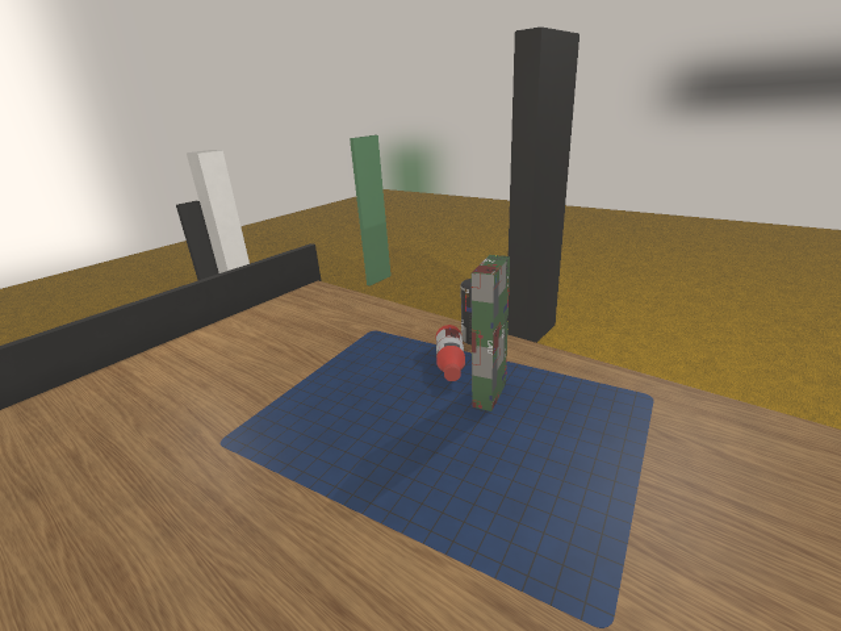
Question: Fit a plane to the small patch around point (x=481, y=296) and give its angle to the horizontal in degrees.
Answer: 90

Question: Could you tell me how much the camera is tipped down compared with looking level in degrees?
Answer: 26

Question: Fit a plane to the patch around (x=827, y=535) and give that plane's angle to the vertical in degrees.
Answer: 90

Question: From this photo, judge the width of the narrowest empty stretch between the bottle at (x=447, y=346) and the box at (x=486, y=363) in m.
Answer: 0.039

